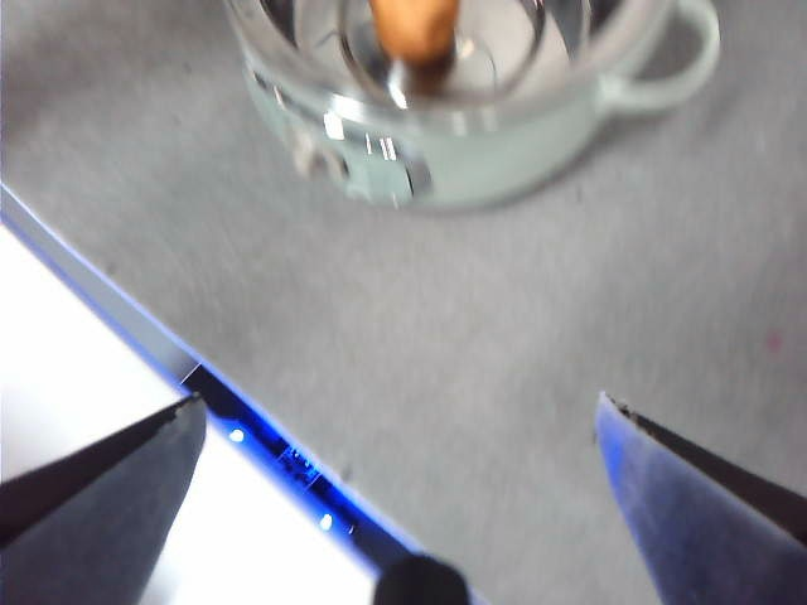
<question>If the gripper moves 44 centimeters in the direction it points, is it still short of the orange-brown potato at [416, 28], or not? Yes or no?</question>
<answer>no</answer>
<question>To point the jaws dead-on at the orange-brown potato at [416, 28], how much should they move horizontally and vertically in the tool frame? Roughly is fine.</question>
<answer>right 0 centimeters and up 10 centimeters</answer>
